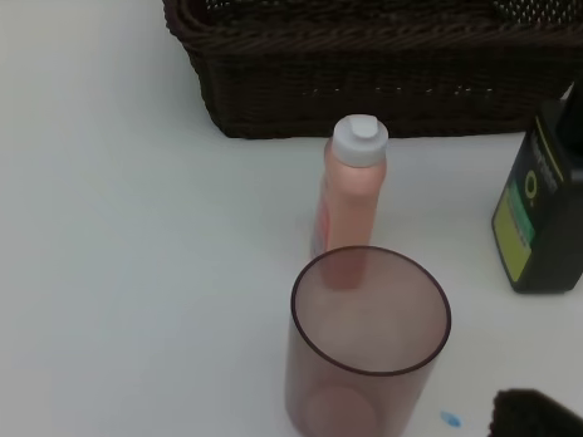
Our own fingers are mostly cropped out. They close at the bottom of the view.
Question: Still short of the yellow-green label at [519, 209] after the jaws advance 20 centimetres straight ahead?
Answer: yes

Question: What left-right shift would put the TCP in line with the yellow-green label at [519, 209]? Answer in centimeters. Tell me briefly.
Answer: For the yellow-green label at [519, 209]: 17.2 centimetres right.

